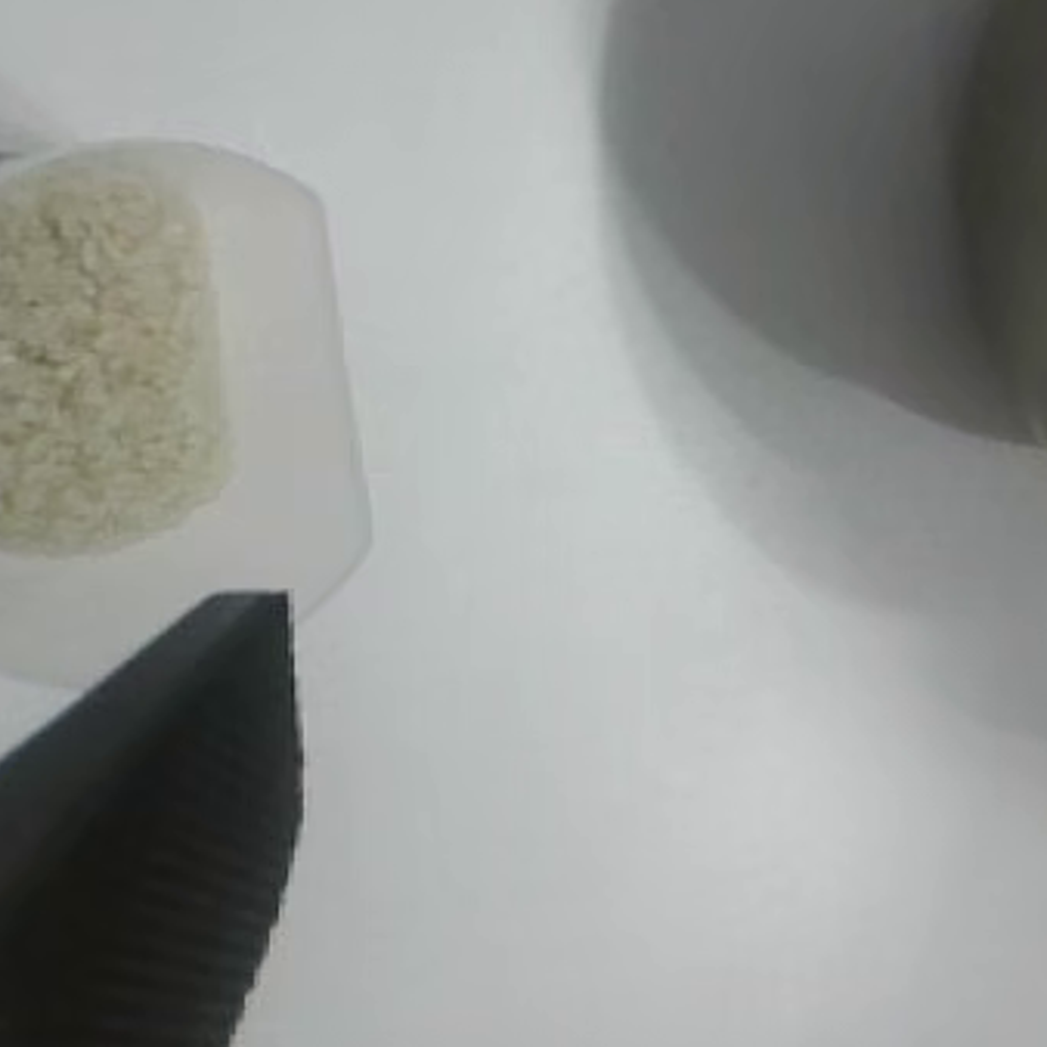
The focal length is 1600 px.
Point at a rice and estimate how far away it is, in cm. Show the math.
Location: (41, 363)
Edge pixels: (17, 180), (48, 553)
Size in pixels = √((48 - 17)² + (553 - 180)²) = 374 px
Actual size ≈ 5.5 cm
Depth = focal length · actual size / size in pixels = 1600 · 5.5 / 374 = 23.5 cm
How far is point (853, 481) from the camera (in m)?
0.36
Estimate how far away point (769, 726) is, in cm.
36.2
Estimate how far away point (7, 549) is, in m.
0.23
